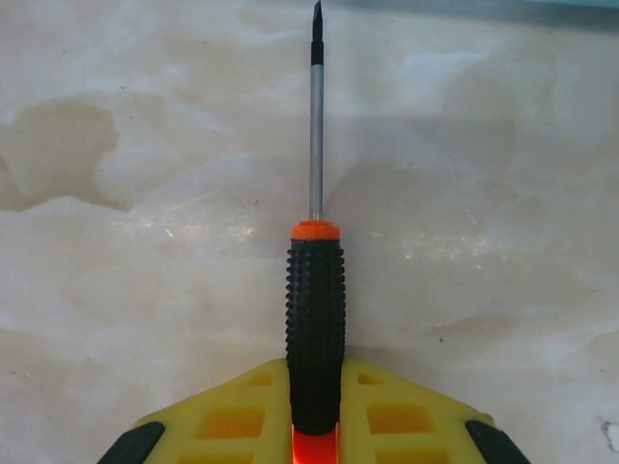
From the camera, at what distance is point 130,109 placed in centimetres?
9.3

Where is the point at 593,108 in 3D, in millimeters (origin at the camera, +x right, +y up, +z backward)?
(69, 30, -93)

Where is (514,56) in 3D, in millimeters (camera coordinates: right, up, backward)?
(49, 42, -93)

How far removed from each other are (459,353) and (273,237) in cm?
5.4

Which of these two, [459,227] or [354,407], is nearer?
[354,407]

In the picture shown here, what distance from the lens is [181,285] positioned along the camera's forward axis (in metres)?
0.094

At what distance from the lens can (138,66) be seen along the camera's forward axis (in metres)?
0.093

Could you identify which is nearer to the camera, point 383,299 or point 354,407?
point 354,407

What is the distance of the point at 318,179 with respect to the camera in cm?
9.3

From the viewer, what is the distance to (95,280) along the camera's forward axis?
0.308 feet

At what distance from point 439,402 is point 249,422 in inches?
1.38

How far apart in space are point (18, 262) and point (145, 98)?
0.051 m

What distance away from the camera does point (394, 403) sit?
0.070 meters

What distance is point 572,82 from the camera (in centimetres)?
9.3

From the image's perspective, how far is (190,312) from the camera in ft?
0.309

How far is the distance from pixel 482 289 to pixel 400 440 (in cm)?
4.9

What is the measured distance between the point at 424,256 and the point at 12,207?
101 mm

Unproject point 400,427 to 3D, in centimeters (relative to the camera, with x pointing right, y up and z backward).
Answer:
(1.7, -3.7, -7.2)

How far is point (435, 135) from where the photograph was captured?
9.3 centimetres

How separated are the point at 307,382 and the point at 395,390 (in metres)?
0.019
